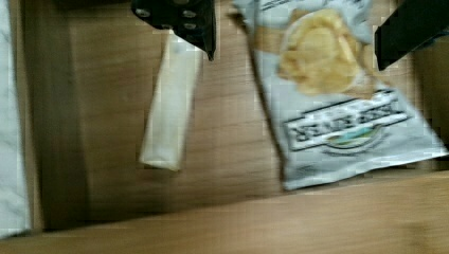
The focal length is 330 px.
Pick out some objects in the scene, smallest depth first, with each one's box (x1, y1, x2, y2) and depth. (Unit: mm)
white wrapped stick: [140, 33, 202, 170], 269 mm
silver chip bag: [234, 0, 447, 189], 270 mm
wooden drawer: [15, 0, 449, 231], 310 mm

